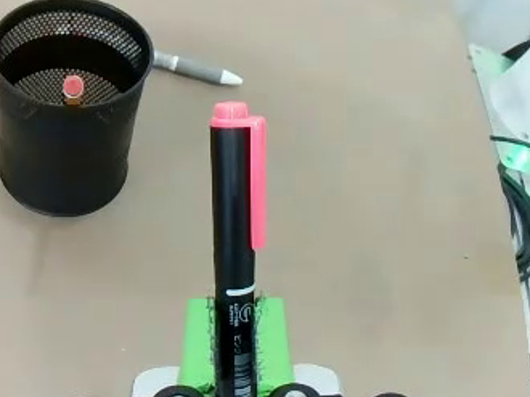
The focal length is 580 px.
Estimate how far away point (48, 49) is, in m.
0.31
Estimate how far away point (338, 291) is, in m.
0.35
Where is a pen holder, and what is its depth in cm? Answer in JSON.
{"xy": [73, 129], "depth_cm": 26.8}
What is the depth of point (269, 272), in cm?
34.6
